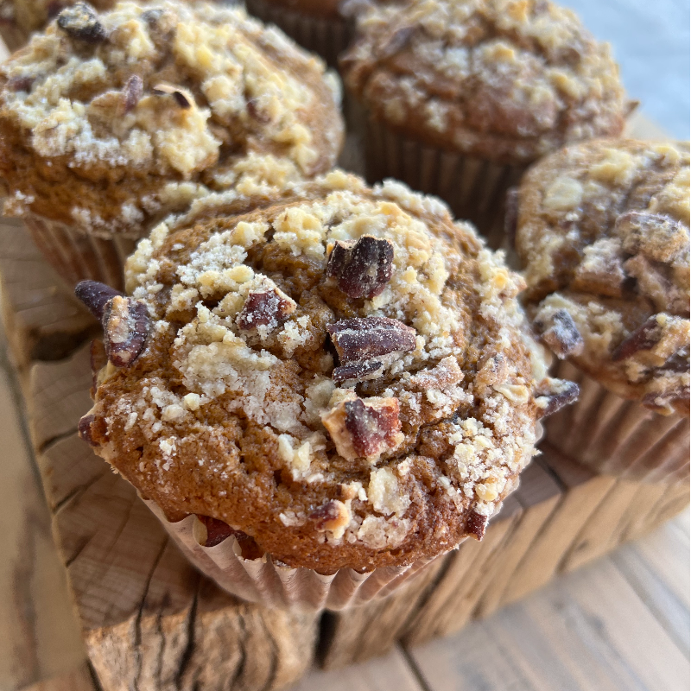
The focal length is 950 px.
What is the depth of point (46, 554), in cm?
18.4
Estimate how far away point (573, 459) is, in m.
0.207
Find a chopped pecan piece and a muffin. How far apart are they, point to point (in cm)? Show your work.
Chopped pecan piece: at (370, 338), depth ≈ 14.4 cm
Muffin: at (319, 389), depth ≈ 14.6 cm
Difference in the image plane ≈ 1.1 cm
Depth difference = 14.6 - 14.4 = 0.2 cm
Distance = sqrt(difference in the image plane^2 + depth difference^2) = sqrt(1.1^2 + 0.2^2) = 1.1 cm
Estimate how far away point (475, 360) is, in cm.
15.3
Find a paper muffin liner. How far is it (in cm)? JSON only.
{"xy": [283, 577], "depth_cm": 15.1}
